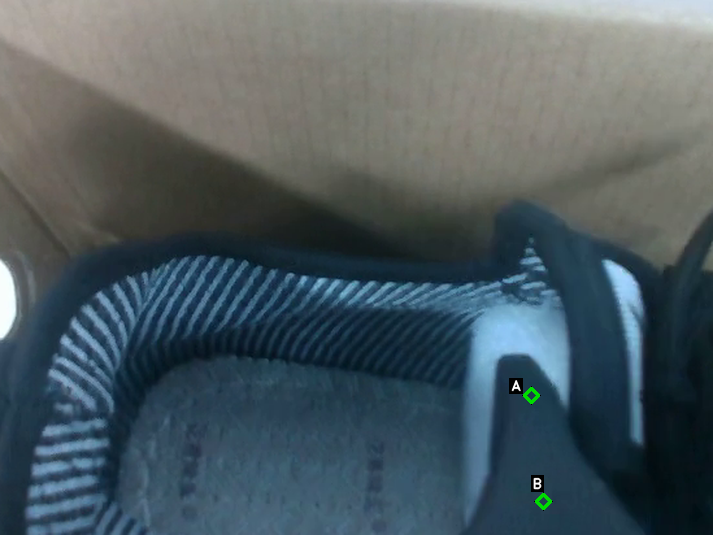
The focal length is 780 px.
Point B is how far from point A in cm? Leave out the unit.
2.4
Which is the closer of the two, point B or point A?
point B
